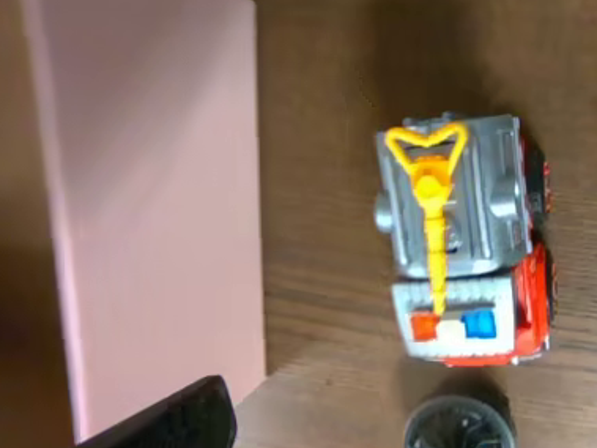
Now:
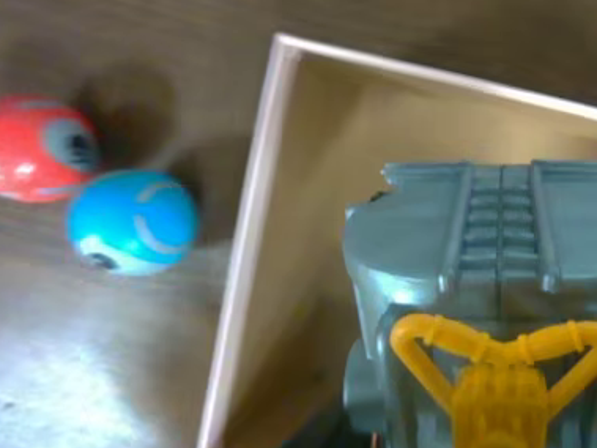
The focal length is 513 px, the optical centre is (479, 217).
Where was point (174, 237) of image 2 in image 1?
out of view
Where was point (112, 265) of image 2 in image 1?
out of view
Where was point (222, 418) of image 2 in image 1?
out of view
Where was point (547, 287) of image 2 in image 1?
moved
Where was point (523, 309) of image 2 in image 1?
moved
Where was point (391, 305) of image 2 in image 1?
moved
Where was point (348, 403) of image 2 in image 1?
on the gripper
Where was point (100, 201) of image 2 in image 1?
out of view
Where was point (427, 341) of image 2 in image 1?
moved
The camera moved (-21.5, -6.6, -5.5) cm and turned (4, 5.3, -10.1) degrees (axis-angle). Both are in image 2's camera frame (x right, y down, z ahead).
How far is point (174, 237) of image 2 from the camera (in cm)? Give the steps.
Same point in image 1: out of view, so can't triangulate
Depth by eye ~ 28.1 cm
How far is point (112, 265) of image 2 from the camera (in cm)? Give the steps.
Same point in image 1: out of view, so can't triangulate
Depth by eye ~ 26.9 cm
